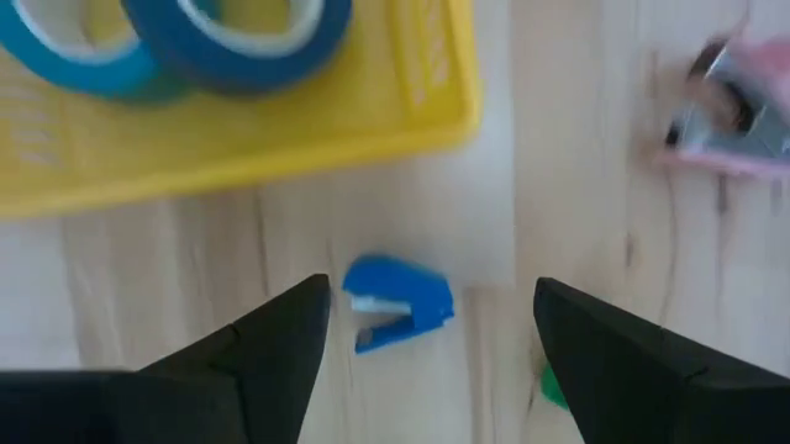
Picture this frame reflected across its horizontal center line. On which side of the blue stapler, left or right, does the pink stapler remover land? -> right
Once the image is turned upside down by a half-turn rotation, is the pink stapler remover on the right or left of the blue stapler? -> left
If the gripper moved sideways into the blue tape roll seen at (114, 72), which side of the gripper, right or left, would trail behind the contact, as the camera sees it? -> right
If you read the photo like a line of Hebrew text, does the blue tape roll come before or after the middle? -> after
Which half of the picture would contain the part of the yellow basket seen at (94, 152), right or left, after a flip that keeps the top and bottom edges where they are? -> right
